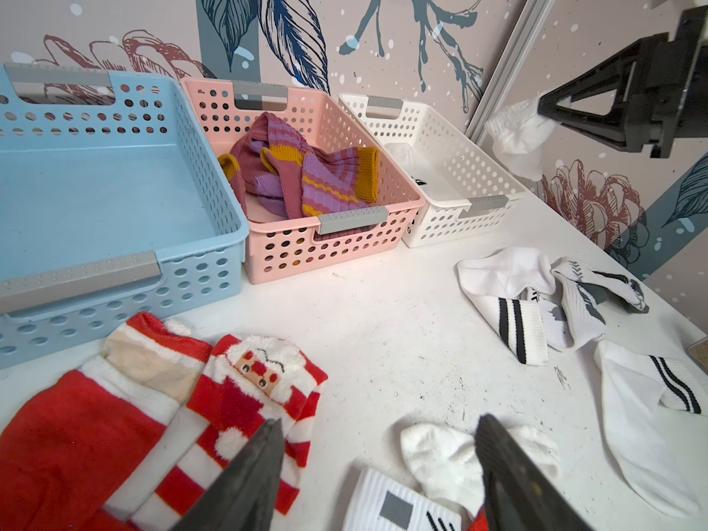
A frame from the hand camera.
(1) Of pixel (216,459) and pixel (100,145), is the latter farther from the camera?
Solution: Yes
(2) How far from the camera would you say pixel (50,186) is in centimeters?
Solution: 33.6
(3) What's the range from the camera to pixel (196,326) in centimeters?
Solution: 27.6
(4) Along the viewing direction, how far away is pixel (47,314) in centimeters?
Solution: 20.7
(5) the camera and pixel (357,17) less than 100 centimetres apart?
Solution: Yes
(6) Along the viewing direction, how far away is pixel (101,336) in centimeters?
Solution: 24.9
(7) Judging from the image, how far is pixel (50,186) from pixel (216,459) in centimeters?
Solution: 32.4
